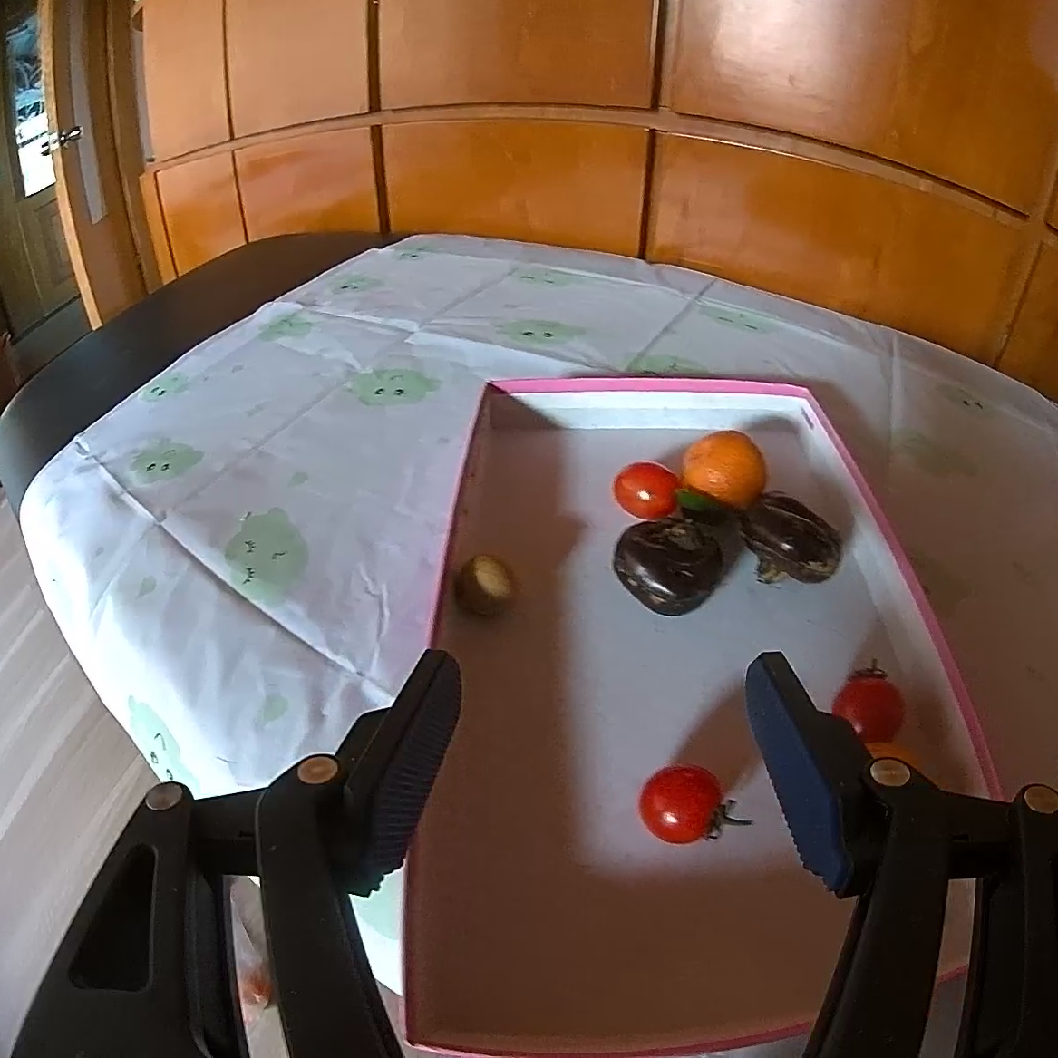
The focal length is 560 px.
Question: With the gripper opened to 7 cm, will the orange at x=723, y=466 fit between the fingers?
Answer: Yes

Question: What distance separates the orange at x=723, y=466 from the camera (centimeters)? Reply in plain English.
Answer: The depth at the orange at x=723, y=466 is 24.3 cm.

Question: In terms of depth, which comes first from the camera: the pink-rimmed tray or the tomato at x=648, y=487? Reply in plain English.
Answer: Between the pink-rimmed tray and the tomato at x=648, y=487, the one closer to the camera is the pink-rimmed tray.

